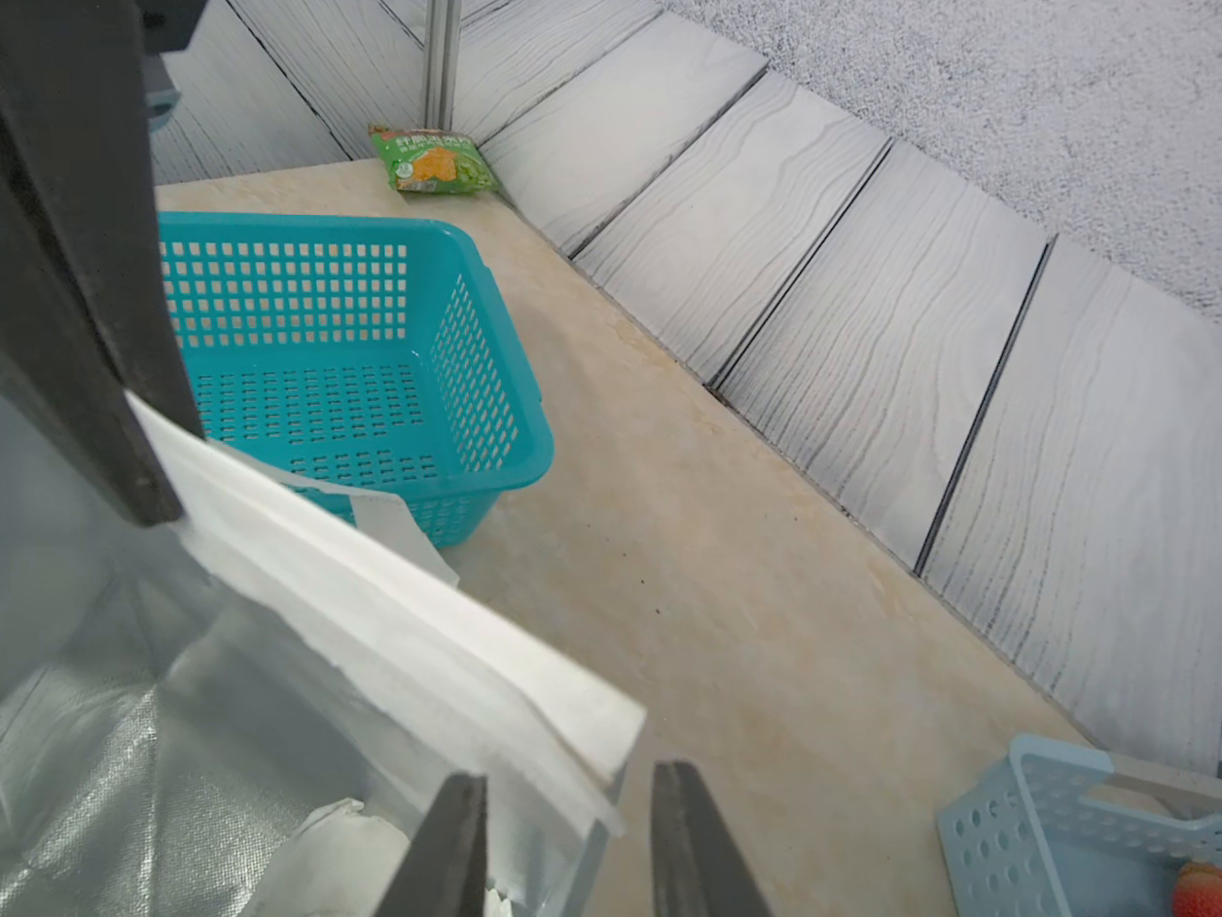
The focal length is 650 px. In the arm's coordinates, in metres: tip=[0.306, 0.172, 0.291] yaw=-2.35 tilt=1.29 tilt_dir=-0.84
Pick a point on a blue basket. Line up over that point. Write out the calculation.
Blue basket: pixel (1077, 863)
Going straight down, the gripper lands at: (563, 779)
Offset right in the picture ≈ 0.360 m
Offset up in the picture ≈ 0.073 m (measured parallel to the ground, though from here the point appears below the landing spot)
Picture right, in the arm's axes = (cos(yaw), sin(yaw)) = (cos(-2.35), sin(-2.35)) = (-0.703, -0.711)
Picture up, in the arm's axes = (-sin(yaw), cos(yaw)) = (0.711, -0.703)
Move = offset right × picture right + offset up × picture up = 0.360 × (-0.703, -0.711) + 0.073 × (0.711, -0.703) = (-0.201, -0.307) m
Goal = tip + move = (0.306, 0.172) + (-0.201, -0.307) = (0.105, -0.135) m
Distance to move = √((-0.201)² + (-0.307)²) = 0.367 m
Lined up to begin with (within 0.02 m)? 0.367 ≥ 0.02, so no
